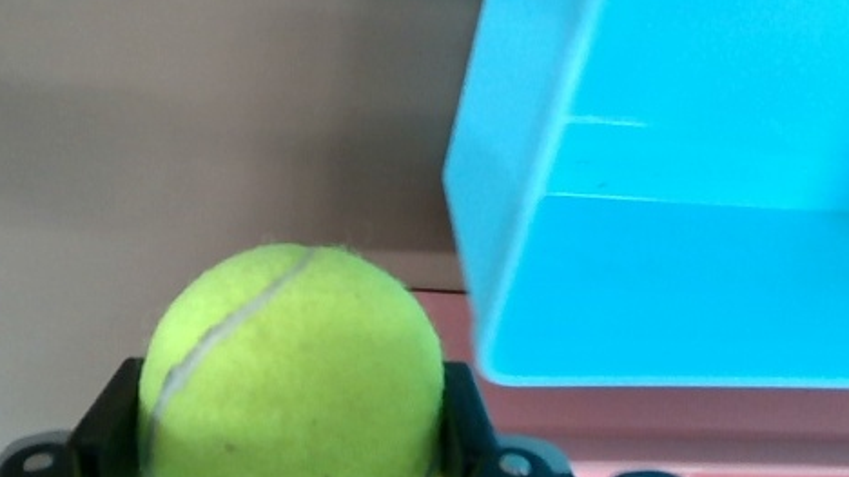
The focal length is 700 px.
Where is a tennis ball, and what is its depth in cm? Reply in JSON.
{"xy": [292, 372], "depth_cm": 12.4}
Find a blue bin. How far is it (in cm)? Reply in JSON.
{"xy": [683, 171], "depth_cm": 31.9}
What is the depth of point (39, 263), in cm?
30.4
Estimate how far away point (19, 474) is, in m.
0.110
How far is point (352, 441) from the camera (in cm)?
12.3
